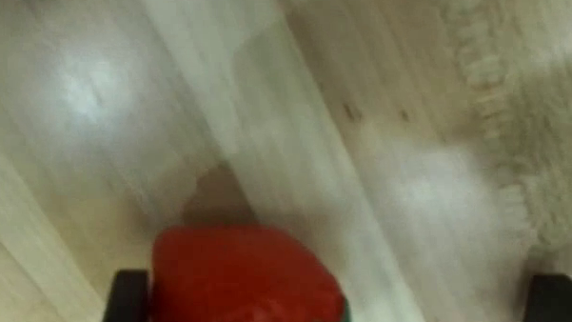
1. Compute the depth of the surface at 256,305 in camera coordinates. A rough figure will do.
Estimated at 14 centimeters.
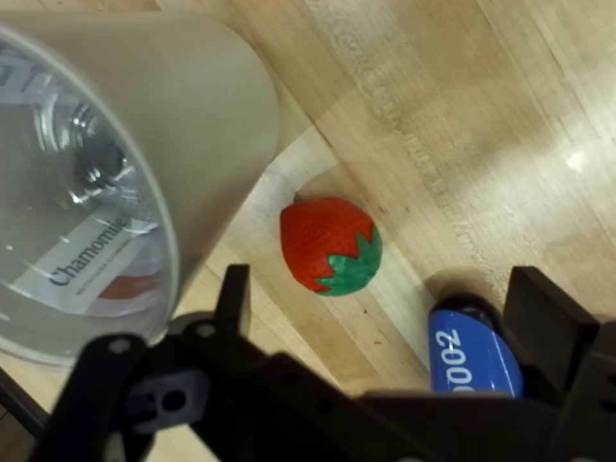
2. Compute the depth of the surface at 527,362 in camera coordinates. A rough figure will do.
Estimated at 22 centimeters.
